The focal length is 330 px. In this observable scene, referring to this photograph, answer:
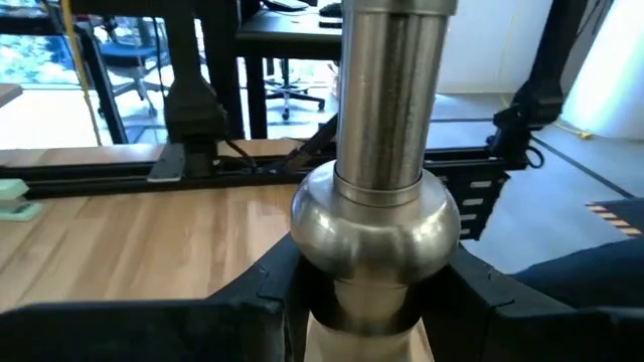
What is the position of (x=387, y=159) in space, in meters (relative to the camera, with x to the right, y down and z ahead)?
(0.013, -0.005, 0.066)

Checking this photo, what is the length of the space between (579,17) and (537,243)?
58.17 inches

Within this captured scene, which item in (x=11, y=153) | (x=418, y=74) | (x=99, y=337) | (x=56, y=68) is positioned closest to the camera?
(x=99, y=337)

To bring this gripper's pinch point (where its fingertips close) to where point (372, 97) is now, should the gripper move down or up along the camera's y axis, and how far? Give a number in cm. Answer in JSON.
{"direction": "up", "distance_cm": 3.5}

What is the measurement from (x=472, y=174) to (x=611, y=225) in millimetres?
1844

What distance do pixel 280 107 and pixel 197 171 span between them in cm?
257.4

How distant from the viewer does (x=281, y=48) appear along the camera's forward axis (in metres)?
0.763

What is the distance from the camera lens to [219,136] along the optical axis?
1.716ft

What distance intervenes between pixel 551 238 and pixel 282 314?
2102 mm

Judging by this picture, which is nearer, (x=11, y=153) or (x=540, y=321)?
(x=540, y=321)

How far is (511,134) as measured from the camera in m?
0.651

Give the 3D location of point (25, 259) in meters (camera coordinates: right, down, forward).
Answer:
(-0.390, 0.099, 0.420)

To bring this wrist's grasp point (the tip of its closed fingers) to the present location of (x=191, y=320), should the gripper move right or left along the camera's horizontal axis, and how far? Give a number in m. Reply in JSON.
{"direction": "left", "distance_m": 0.025}

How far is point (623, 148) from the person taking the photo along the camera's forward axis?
2866mm

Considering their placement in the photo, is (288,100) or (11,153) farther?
(288,100)

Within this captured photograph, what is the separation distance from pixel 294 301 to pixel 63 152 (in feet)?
2.499

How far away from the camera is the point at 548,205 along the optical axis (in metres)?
2.022

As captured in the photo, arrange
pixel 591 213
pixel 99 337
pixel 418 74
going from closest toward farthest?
pixel 99 337 < pixel 418 74 < pixel 591 213

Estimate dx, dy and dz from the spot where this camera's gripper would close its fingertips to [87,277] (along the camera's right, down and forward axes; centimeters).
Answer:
(-30.9, 9.8, 29.6)

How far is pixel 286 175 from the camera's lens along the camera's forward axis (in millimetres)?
595

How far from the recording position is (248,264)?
0.440 meters

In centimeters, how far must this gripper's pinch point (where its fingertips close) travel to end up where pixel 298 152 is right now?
49.6

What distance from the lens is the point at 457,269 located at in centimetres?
7.2

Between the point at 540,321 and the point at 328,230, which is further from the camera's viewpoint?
the point at 328,230

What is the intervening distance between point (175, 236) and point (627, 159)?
11.551 feet

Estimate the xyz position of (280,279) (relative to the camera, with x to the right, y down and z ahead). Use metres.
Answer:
(-0.009, 0.020, 0.068)

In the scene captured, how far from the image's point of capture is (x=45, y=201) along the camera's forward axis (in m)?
0.519
